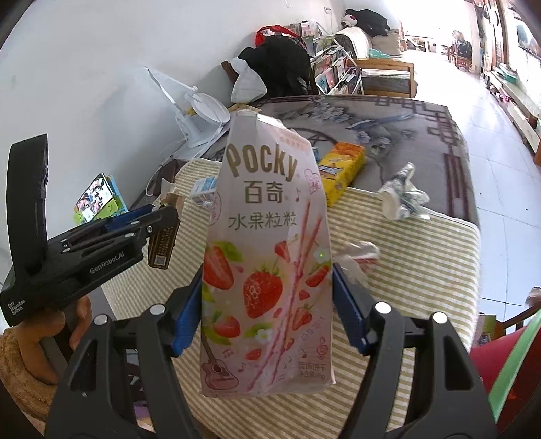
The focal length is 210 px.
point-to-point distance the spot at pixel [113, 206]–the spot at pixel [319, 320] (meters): 0.52
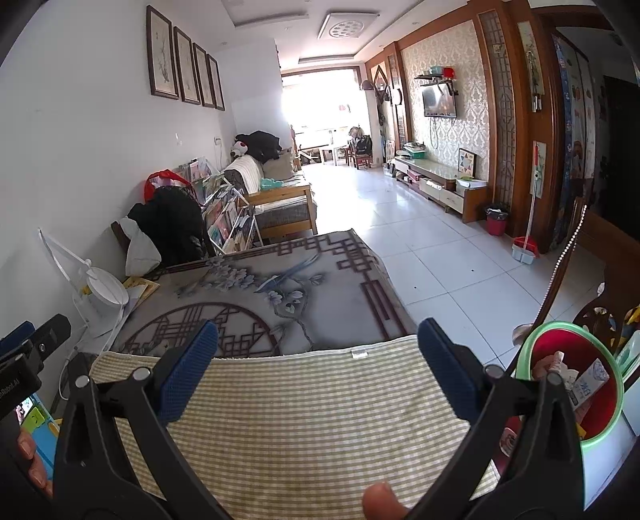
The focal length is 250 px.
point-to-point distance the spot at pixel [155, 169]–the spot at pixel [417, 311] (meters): 1.73
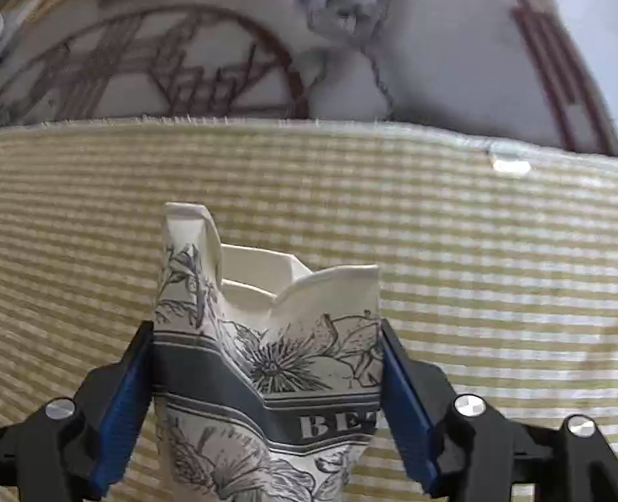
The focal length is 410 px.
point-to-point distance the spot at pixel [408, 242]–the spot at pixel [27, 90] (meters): 0.43
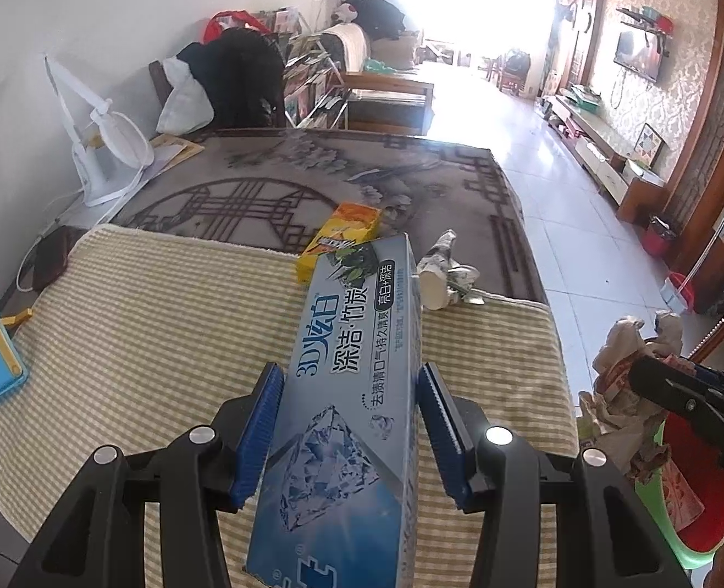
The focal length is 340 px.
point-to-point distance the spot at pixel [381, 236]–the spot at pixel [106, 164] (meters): 0.58
